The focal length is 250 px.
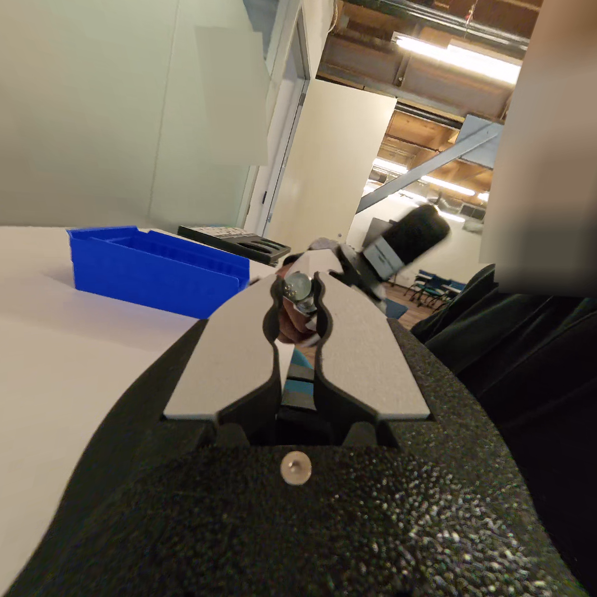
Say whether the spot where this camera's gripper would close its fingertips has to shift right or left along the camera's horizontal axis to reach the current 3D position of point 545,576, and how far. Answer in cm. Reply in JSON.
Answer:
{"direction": "right", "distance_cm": 4.1}

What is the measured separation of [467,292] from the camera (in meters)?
0.36

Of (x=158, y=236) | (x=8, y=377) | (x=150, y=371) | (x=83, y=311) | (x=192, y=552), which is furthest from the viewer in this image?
(x=158, y=236)

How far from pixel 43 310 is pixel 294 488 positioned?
0.48 meters

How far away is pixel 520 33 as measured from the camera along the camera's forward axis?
2.14 m

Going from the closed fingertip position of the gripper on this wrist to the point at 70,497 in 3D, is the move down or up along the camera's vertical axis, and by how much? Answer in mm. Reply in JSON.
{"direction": "down", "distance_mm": 48}

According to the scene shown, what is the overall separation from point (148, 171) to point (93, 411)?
1.07 metres

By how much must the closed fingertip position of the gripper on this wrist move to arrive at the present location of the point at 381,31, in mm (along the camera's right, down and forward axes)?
(950, -3059, 2739)

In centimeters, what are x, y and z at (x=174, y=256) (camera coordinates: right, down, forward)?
(-30.5, -10.3, 61.4)

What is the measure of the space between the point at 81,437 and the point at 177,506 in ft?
0.82

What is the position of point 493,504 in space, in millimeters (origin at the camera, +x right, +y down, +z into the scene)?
(38, 40, 49)

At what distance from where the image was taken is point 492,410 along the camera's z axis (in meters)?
0.21

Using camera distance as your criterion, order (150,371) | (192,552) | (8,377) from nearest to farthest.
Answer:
(192,552) → (150,371) → (8,377)

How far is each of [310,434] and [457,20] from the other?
333.7cm

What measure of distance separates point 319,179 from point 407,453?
10.202 ft

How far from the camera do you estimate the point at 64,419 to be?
224 mm

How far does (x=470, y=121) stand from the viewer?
2989 millimetres

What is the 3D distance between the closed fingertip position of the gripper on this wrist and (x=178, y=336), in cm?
32.9

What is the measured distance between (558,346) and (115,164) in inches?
46.00

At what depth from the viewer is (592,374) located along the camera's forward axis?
177mm

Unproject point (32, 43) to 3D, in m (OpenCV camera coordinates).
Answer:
(-0.593, -0.568, 0.558)

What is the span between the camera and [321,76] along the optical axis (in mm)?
3216

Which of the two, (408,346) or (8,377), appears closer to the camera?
(408,346)

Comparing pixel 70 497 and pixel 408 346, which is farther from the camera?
pixel 408 346

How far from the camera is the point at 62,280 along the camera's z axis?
45.0cm

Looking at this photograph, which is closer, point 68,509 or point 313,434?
point 68,509

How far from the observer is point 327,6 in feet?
7.96
